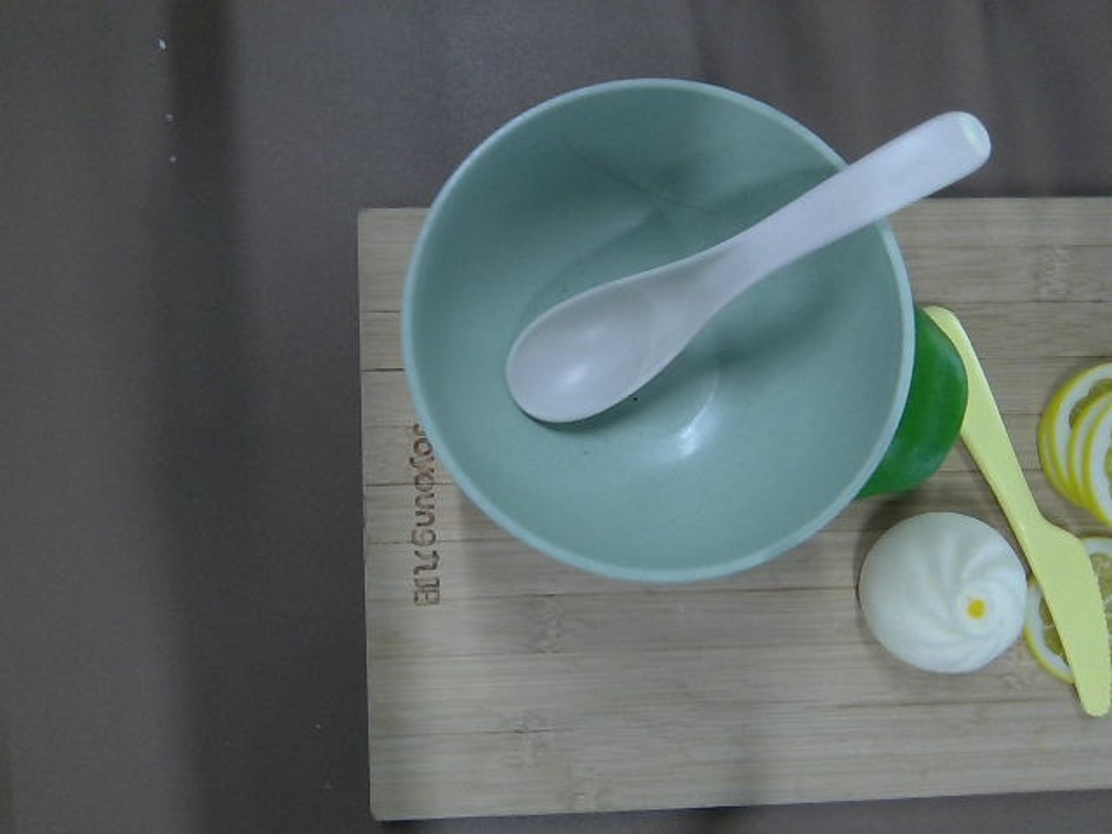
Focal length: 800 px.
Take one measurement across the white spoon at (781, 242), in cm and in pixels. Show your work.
Physical size ~ 15.1 cm
Edge pixels: (512, 396), (983, 127)
Size in pixels = sqrt((983 - 512)**2 + (396 - 127)**2) = 542 px
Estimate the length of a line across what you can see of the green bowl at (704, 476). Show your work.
Physical size ~ 13.6 cm
Edge pixels: (510, 121), (801, 541)
Size in pixels = sqrt((801 - 510)**2 + (541 - 121)**2) = 511 px
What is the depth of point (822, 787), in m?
0.32
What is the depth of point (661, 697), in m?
0.32
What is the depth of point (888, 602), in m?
0.30
